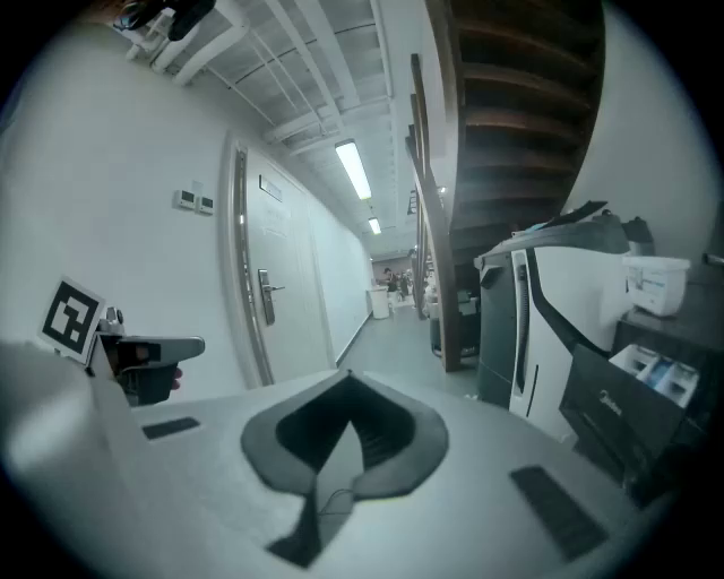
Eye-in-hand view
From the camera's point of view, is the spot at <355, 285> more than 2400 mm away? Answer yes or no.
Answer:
Yes.
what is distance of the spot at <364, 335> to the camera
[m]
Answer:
Close to 3.002 m.
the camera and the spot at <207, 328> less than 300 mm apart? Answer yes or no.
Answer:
No.
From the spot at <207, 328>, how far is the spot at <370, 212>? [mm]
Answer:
My estimate is 3446 mm.
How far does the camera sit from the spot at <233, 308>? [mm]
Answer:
It's 771 mm away.
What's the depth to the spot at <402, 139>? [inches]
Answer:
Close to 58.2 in.
